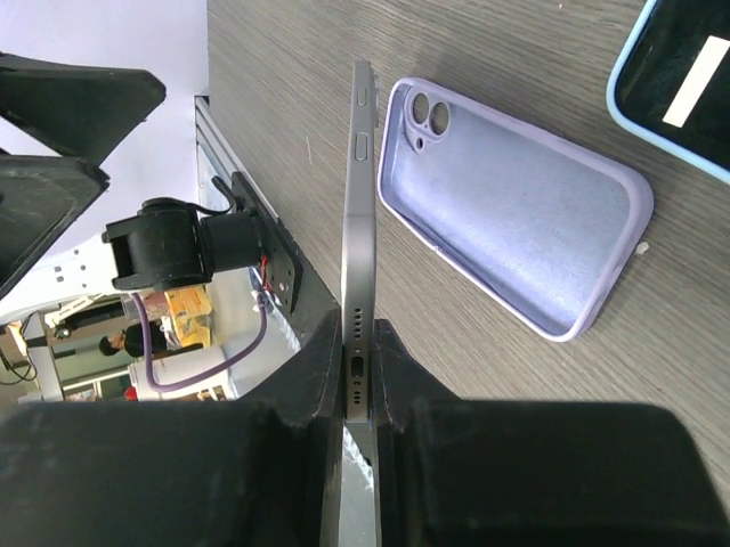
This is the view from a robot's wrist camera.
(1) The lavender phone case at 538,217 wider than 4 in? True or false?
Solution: false
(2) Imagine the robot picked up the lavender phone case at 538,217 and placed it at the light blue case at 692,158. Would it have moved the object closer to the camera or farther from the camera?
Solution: closer
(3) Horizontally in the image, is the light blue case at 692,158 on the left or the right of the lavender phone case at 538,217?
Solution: right
